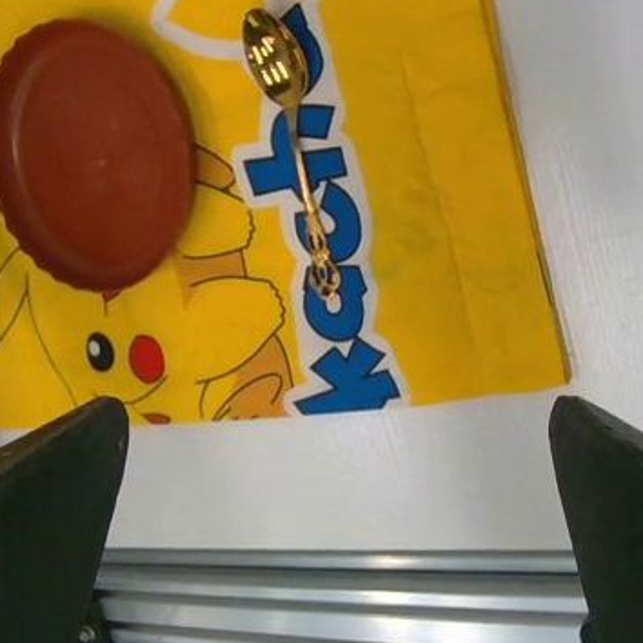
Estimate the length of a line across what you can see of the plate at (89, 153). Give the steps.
Physical size ≈ 17.3 cm
Opposite edges: (89, 22), (89, 289)
Size in the image = 289 - 22 = 267 px
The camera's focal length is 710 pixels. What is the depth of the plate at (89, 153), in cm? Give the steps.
Distance = focal length · physical size / size in the image = 710 · 17.3 / 267 = 46.0 cm
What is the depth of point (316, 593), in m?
0.49
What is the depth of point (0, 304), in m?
0.56
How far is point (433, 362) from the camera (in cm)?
40.1
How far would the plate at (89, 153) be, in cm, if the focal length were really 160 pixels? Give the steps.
Distance = focal length · physical size / size in the image = 160 · 17.3 / 267 = 10.4 cm
